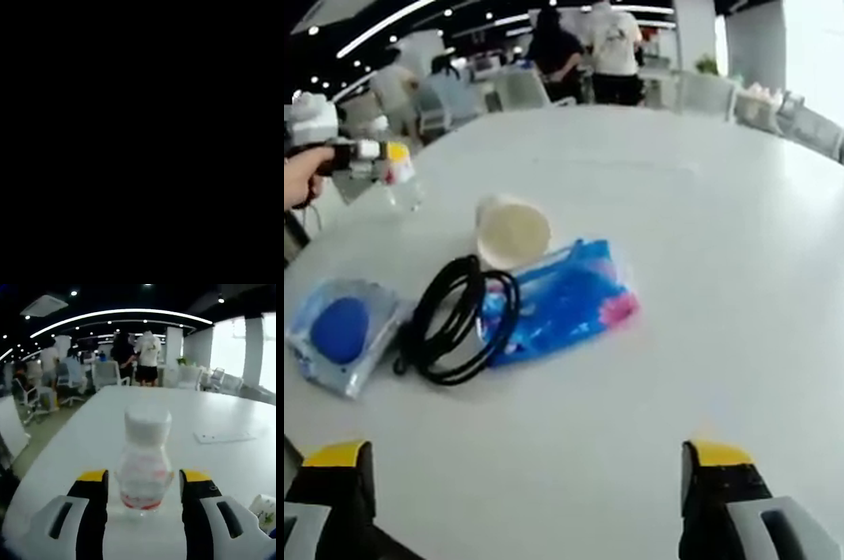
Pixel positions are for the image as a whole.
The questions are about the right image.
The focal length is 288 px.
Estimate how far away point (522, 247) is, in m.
0.276
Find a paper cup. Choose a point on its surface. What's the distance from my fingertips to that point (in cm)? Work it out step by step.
Where the fingertips would meet: at (549, 436), depth: about 12.8 cm
Paper cup: at (512, 231), depth: about 26.2 cm
Forward = object depth - fingertip depth = 26.2 - 12.8 = 13.4 cm
Right of the fingertips: about -2.4 cm
Down from the fingertips: about -13.9 cm
Straight-line distance = sqrt(forward^2 + right^2 + down^2) = sqrt(13.4^2 + (-2.4)^2 + (-13.9)^2) = 19.5 cm
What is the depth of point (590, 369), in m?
0.202
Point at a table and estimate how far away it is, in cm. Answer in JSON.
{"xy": [739, 272], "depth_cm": 23.0}
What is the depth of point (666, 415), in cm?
16.8
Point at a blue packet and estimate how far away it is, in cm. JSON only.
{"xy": [562, 301], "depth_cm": 22.3}
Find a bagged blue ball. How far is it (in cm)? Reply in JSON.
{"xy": [341, 332], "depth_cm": 26.1}
